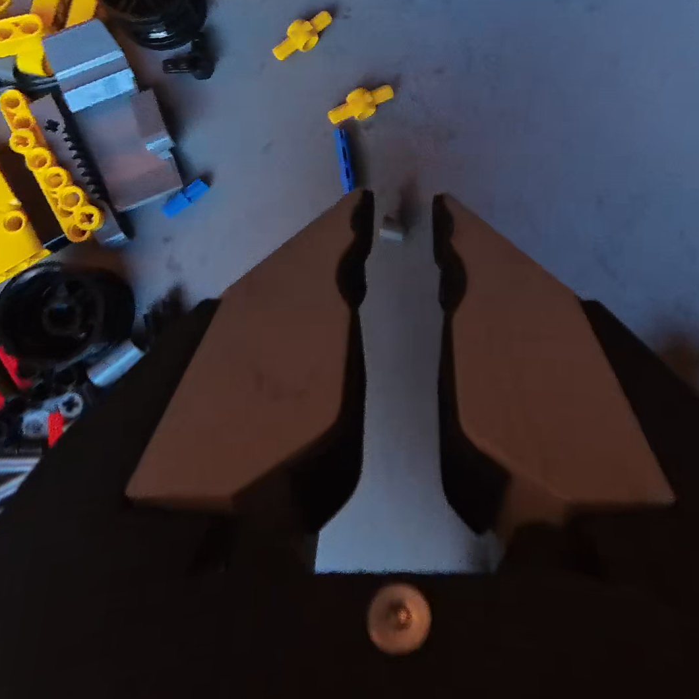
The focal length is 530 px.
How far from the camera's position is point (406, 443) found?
181mm

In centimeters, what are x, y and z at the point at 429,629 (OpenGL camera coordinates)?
(0.8, -2.5, -5.5)

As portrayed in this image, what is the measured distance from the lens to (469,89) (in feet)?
0.556

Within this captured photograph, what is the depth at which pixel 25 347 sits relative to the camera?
0.551 ft

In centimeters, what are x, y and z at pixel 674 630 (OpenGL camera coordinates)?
(3.1, -2.5, -5.2)

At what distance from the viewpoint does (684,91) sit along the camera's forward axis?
0.165m

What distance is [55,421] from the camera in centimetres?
18.2

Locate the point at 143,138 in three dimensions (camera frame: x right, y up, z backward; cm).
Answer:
(-6.3, 6.8, -16.3)

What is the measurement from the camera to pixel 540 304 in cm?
9.1

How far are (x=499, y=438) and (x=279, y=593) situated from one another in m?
0.032

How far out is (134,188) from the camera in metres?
0.175

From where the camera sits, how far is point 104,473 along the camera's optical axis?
74mm

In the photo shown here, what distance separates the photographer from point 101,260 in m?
0.182
